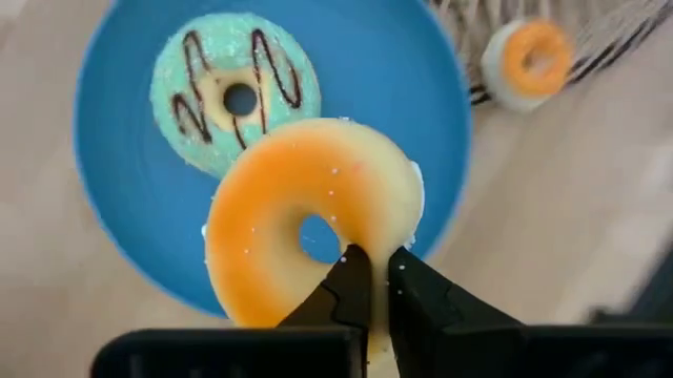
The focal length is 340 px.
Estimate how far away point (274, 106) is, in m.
0.169
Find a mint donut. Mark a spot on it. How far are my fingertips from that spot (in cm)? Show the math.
Where the fingertips would meet: at (371, 252), depth ≈ 11.0 cm
Mint donut: at (233, 93), depth ≈ 17.5 cm
Forward = object depth - fingertip depth = 17.5 - 11.0 = 6.5 cm
Right of the fingertips ≈ -6.4 cm
Down from the fingertips ≈ -7.0 cm
Straight-line distance = sqrt(forward^2 + right^2 + down^2) = sqrt(6.5^2 + (-6.4)^2 + (-7.0)^2) = 11.5 cm
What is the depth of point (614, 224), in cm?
23.1
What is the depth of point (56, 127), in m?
0.193
